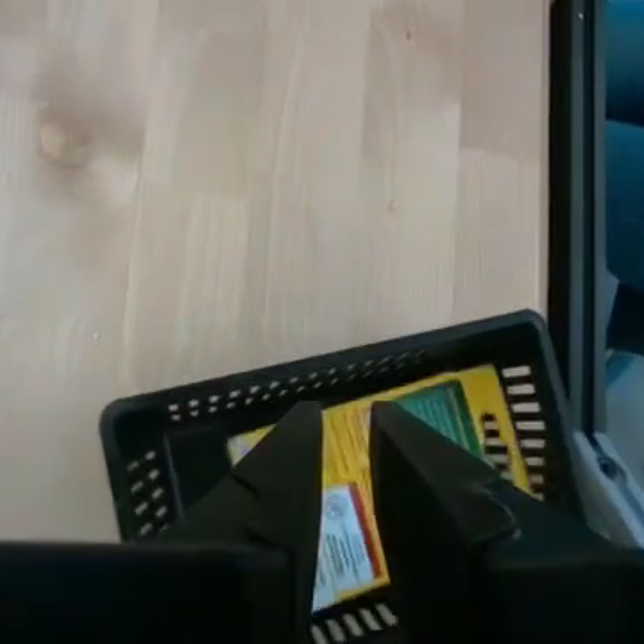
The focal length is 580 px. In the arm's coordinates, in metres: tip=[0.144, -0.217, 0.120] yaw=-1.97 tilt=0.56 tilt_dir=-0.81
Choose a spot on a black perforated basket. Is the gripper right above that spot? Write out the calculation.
Black perforated basket: at (231, 399)
Going straight down, the gripper lands at: (246, 424)
Gap right in the image ≈ -0.008 m
Gap up in the image ≈ 0.009 m
Image right, in the arm's axes = (cos(yaw), sin(yaw)) = (cos(-1.97), sin(-1.97)) = (-0.389, -0.921)
Image up, in the arm's axes = (-sin(yaw), cos(yaw)) = (0.921, -0.389)
Move = gap right · image right + gap up · image up = -0.008 · (-0.389, -0.921) + 0.009 · (0.921, -0.389) = (0.011, 0.004) m
New position = tip + move = (0.144, -0.217) + (0.011, 0.004) = (0.155, -0.213) m
Distance to move = √(0.011² + 0.004²) = 0.012 m
Lined up (within 0.02 m)? 0.012 < 0.02, so yes
